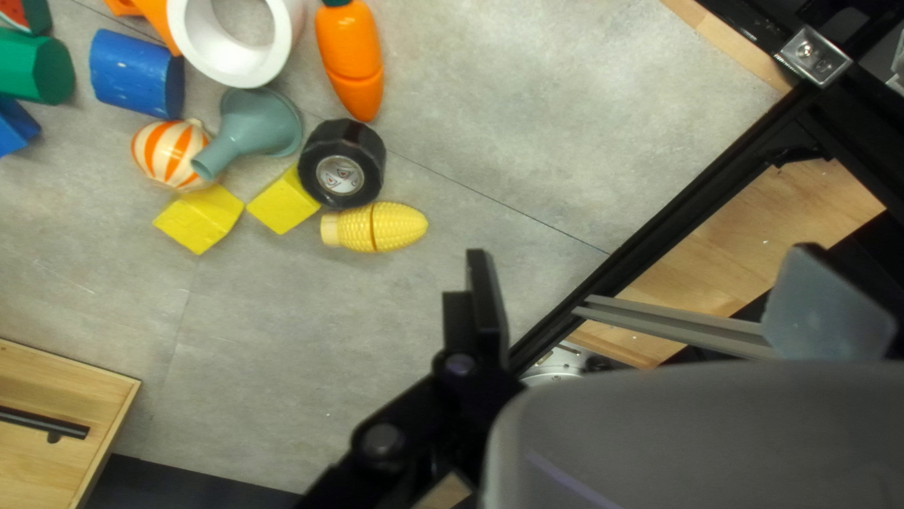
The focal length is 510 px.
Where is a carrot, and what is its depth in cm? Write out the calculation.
Location: (353, 61)
Edge pixels: (324, 66), (381, 55)
Size in pixels = sqrt((381 - 324)^2 + (66 - 55)^2) = 58 px
Physical size ≈ 3.3 cm
Depth = focal length * physical size / size in pixels = 510 * 3.3 / 58 = 29.0 cm
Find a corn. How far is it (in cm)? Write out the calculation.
Location: (375, 228)
Edge pixels: (319, 229), (428, 225)
Size in pixels = sqrt((428 - 319)^2 + (229 - 225)^2) = 109 px
Physical size ≈ 7.9 cm
Depth = focal length * physical size / size in pixels = 510 * 7.9 / 109 = 37.0 cm
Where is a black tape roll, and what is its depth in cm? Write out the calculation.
Location: (341, 165)
Edge pixels: (301, 152), (383, 175)
Size in pixels = sqrt((383 - 301)^2 + (175 - 152)^2) = 85 px
Physical size ≈ 5.4 cm
Depth = focal length * physical size / size in pixels = 510 * 5.4 / 85 = 32.4 cm
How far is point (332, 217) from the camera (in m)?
0.370
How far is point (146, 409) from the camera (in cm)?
60.8
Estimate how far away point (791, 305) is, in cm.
14.3
